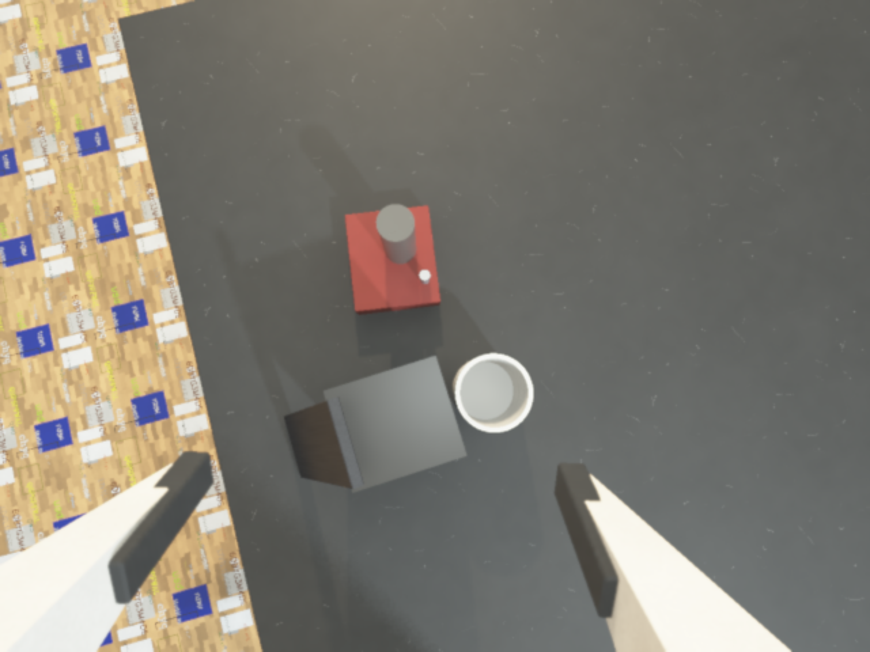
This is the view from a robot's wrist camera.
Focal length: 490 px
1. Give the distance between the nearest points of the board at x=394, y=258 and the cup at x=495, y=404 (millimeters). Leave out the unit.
50
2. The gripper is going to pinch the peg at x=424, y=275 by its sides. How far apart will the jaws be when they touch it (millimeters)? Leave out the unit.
7
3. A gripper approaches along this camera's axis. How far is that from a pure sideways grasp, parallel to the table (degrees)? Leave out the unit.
84
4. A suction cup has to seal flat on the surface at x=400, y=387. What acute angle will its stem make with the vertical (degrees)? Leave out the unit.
0
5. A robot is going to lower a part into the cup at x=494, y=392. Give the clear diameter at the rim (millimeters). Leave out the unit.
46
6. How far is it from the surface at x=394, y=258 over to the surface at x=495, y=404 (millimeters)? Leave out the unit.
134
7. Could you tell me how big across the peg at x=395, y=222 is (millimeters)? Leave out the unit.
24
